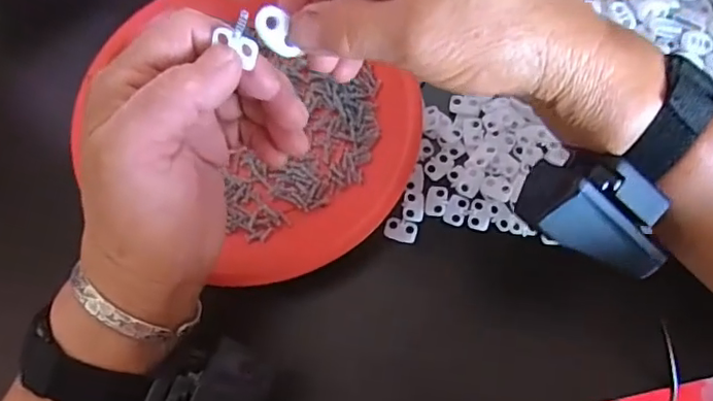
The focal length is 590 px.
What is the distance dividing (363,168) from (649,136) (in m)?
0.169

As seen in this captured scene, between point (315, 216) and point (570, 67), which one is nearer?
point (570, 67)

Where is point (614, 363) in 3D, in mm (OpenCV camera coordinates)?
(164, 103, 356)

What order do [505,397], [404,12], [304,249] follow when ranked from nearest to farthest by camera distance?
[404,12] → [304,249] → [505,397]

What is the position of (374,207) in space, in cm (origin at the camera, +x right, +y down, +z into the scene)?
(1.1, 0.5, 33.2)

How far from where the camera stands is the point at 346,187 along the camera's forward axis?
35.7 cm

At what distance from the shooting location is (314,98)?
0.374m

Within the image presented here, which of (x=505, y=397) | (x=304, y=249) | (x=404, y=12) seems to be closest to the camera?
(x=404, y=12)

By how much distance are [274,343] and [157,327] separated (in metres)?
0.136

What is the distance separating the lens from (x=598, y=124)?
0.763ft

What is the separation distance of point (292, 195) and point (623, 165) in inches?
7.50

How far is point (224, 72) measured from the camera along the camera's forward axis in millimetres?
231

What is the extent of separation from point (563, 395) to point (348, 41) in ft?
0.890

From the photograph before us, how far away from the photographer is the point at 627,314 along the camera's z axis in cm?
35.6

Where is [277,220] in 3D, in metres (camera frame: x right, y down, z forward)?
(-0.045, 0.012, 0.352)

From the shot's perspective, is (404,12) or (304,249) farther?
(304,249)

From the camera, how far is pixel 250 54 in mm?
240

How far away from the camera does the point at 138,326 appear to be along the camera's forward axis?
0.243 m

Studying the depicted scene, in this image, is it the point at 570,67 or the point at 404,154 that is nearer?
the point at 570,67

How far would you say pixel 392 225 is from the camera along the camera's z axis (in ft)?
1.141

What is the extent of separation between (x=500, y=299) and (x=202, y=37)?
258 millimetres

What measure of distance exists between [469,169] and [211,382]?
7.62 inches

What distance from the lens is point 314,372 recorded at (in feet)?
1.272
